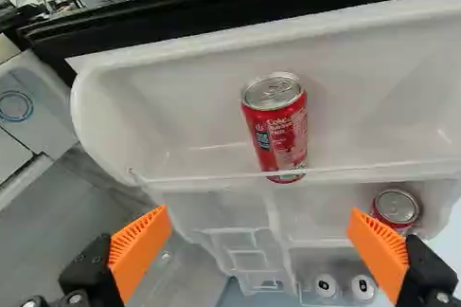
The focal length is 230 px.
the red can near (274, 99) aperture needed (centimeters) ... 5.0
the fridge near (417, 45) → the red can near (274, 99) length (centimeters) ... 13.1
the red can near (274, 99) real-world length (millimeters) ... 90
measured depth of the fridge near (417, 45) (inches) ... 7.4
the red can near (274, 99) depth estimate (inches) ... 7.1
